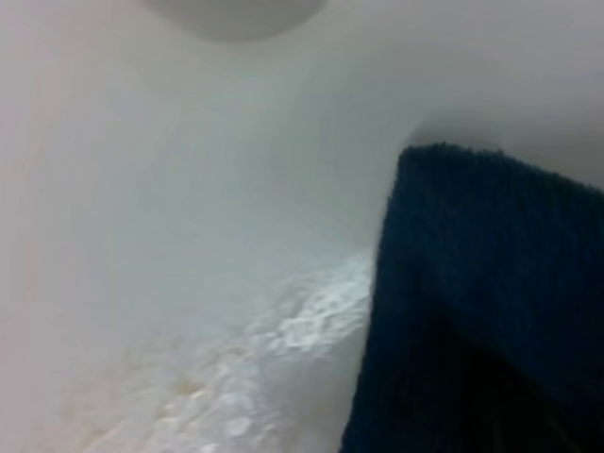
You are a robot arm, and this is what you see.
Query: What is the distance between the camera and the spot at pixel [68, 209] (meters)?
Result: ~0.14 m.
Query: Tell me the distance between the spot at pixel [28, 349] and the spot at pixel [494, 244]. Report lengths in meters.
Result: ~0.11 m.
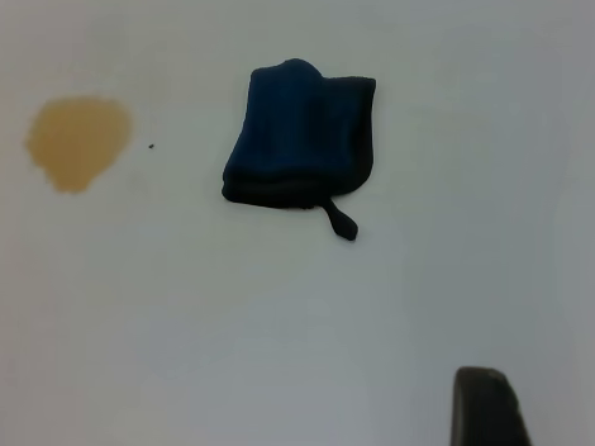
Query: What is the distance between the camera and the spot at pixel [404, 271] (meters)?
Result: ~0.51 m.
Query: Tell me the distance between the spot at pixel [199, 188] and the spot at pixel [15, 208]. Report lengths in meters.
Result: ~0.14 m.
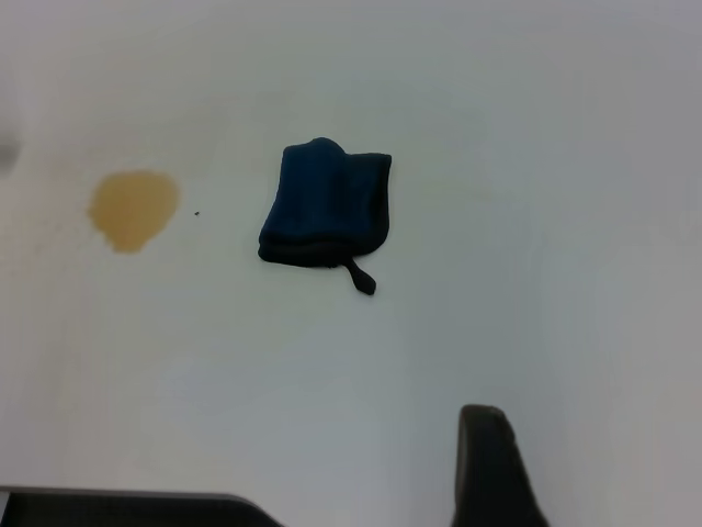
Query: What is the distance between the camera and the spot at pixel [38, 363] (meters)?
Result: ~0.53 m.
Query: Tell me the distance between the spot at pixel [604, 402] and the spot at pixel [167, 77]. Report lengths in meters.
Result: ~0.52 m.
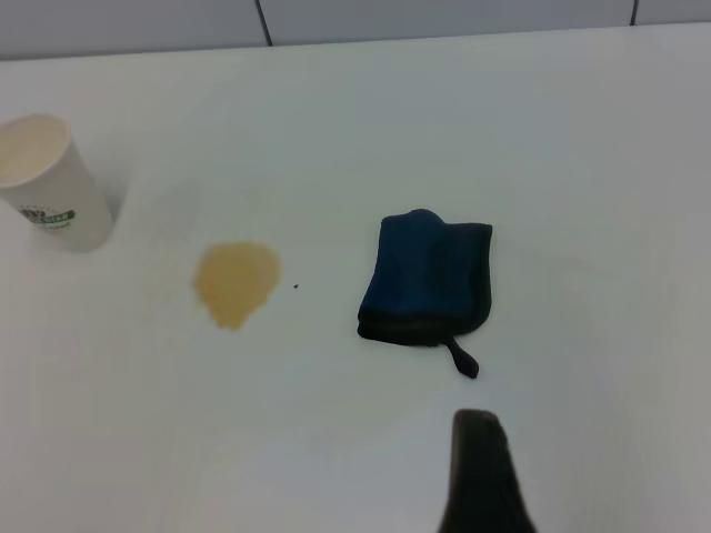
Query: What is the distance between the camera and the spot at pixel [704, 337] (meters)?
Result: ~0.50 m.
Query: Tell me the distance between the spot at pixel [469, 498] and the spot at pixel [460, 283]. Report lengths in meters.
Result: ~0.47 m.
